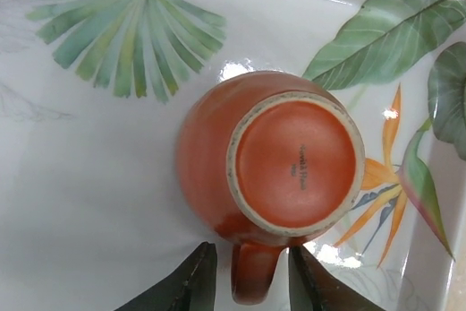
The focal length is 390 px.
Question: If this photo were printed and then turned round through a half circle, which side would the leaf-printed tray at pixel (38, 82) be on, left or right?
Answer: right

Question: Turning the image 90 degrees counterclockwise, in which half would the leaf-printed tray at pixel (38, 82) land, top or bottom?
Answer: bottom

